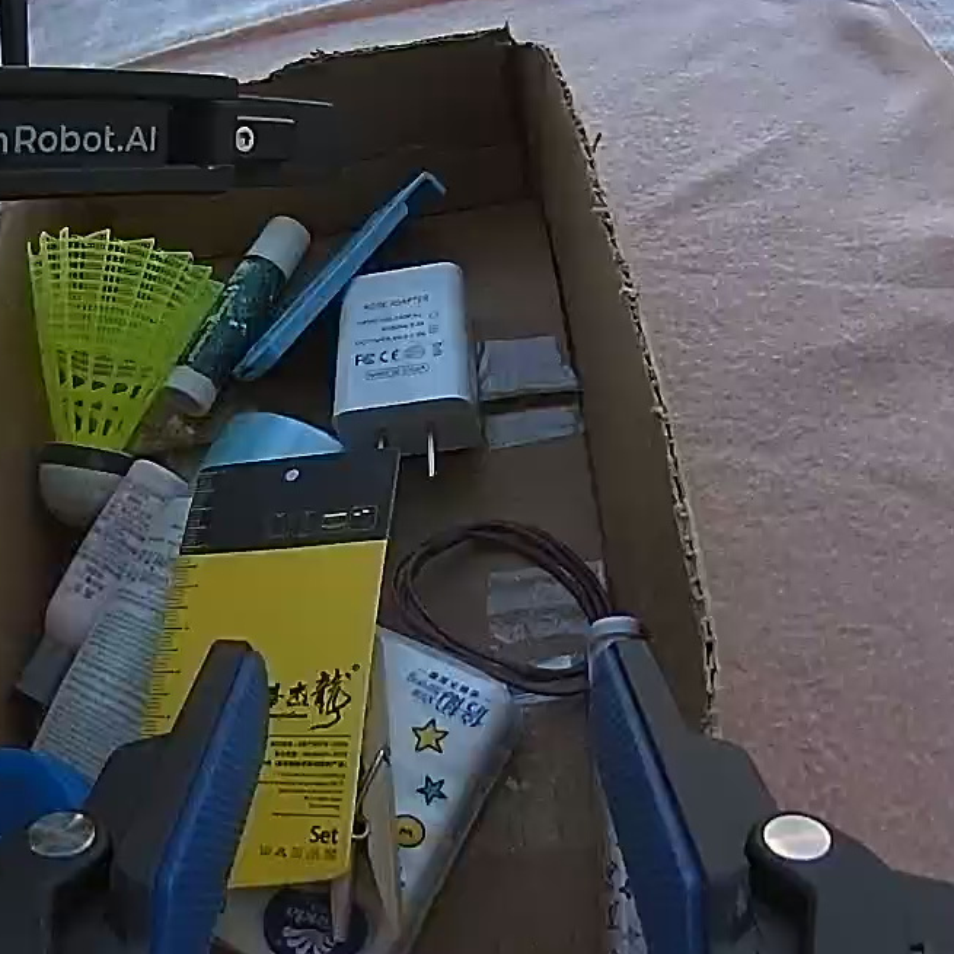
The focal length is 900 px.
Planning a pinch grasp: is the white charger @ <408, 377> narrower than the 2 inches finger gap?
Yes.
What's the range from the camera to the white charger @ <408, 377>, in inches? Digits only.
8.9
